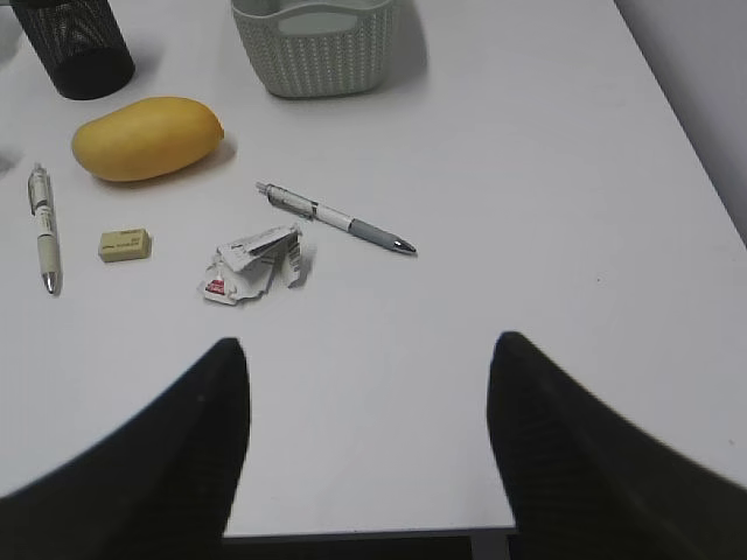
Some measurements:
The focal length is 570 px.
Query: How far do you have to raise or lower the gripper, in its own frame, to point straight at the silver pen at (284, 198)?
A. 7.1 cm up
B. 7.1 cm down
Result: B
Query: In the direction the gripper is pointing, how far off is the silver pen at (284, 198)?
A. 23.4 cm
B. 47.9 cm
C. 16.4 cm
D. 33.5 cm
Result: D
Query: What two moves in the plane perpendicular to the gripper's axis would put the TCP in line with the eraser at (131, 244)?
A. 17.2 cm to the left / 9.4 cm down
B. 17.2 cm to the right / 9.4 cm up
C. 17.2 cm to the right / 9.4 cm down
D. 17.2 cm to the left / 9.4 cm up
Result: A
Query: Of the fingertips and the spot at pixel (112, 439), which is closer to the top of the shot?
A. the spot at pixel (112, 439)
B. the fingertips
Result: B
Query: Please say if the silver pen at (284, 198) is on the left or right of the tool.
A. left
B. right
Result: A
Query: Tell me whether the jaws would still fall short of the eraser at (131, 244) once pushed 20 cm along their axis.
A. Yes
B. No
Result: A
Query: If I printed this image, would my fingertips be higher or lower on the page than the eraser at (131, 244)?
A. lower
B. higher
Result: A
